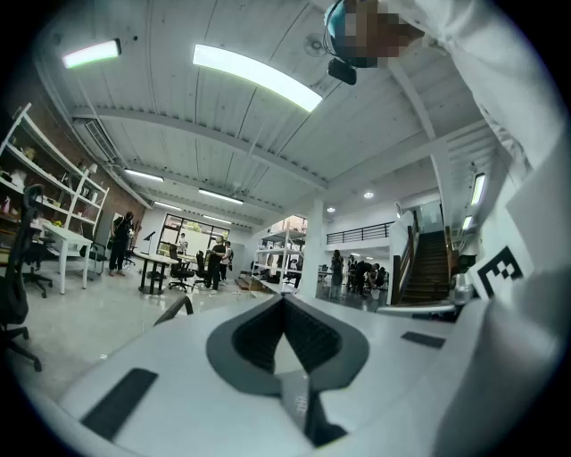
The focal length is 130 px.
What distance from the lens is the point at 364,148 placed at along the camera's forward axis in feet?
5.620

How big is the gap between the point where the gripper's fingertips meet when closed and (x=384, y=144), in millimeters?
2409

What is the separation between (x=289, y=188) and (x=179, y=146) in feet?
8.341

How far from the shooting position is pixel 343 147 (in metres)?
1.798

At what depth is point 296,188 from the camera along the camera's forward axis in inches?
124.85

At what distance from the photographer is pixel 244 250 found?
559.9 centimetres

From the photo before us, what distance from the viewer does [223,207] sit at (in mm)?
4675

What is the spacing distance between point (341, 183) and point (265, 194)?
204.0 cm

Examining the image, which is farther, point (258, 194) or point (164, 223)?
point (164, 223)

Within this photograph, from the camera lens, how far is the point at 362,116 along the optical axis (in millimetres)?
1238

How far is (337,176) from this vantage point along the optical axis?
8.123ft

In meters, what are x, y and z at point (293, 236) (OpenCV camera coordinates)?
(0.175, 0.171, 3.192)

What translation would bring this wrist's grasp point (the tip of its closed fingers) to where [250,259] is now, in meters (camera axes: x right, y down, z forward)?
(-1.558, 1.275, 5.587)

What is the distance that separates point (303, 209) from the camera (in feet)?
11.533

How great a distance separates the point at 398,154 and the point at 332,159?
1.041 metres

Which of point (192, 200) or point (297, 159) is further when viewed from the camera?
point (192, 200)

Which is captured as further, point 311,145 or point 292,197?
point 292,197

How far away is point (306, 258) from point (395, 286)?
2.335 meters

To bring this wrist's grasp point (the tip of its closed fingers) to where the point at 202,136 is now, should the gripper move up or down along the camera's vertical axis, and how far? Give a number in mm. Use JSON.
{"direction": "up", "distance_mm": 1426}

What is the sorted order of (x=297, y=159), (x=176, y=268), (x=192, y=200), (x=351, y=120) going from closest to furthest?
(x=351, y=120), (x=297, y=159), (x=176, y=268), (x=192, y=200)

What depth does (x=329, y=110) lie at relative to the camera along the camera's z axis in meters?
1.269

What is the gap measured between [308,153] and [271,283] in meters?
2.943

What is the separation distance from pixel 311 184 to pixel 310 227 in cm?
90.7

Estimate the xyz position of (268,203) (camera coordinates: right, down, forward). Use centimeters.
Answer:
(-55.2, -78.4, 414.6)

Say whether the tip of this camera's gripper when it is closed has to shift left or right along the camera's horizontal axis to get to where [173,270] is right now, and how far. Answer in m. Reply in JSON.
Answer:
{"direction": "left", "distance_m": 2.727}

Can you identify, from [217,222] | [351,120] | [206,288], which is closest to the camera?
[351,120]

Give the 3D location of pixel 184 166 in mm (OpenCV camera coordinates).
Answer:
(-2357, -1455, 2531)
